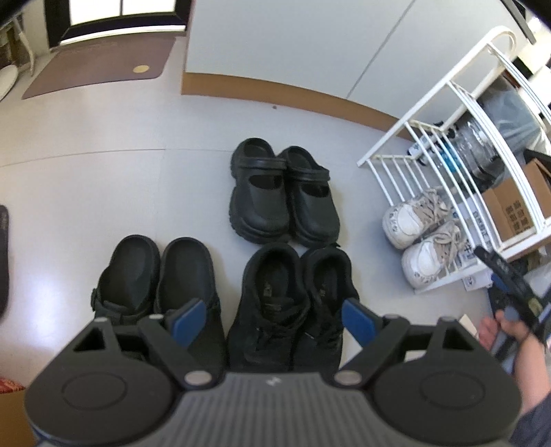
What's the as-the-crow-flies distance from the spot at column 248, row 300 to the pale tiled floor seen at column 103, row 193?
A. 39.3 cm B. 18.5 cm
A. 39.3 cm

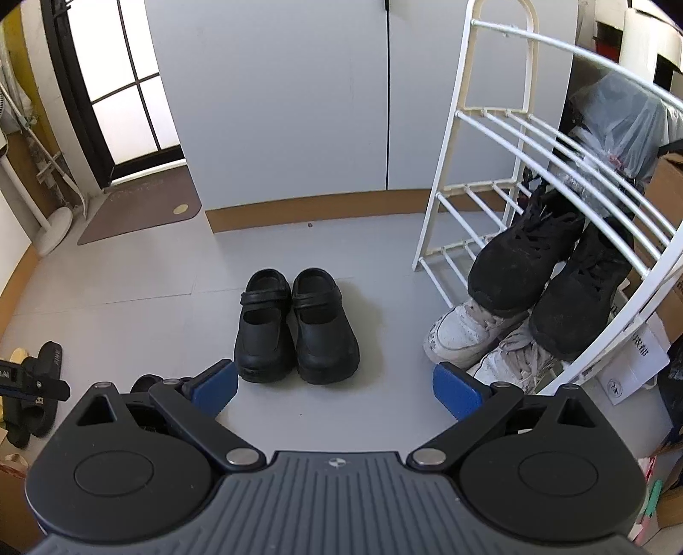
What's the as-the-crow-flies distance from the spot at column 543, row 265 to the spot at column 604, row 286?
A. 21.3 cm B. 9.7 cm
B. 9.7 cm

